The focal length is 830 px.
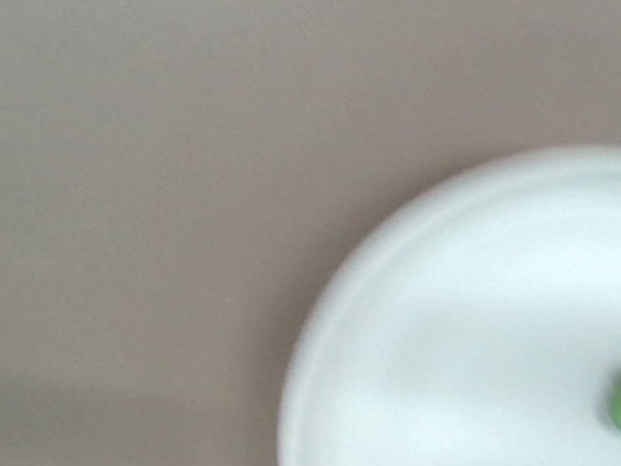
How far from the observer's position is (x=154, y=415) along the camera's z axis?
29.1 centimetres

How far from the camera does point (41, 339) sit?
0.953ft

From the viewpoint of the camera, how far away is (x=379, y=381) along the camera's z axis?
0.27 m

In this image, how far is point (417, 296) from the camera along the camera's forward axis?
26.6 cm

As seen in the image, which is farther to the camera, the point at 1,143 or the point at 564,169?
the point at 1,143

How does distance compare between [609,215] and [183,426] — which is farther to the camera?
[183,426]

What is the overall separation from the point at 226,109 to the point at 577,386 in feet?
0.49

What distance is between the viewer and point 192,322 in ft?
0.94

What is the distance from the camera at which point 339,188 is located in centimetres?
27.4

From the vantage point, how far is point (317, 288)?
0.28 meters

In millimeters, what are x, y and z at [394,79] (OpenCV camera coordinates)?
(27, -49, 268)

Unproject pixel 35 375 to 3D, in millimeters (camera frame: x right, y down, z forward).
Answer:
(-92, 49, 293)

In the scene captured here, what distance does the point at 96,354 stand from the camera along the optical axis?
0.29m

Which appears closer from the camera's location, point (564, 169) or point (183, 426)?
point (564, 169)

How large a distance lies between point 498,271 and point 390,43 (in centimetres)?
8.0

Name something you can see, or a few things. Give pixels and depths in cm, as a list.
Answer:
- beige plate (462, 339): 27.0 cm

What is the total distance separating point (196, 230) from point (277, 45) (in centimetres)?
6.5

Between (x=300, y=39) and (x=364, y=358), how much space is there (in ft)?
0.34
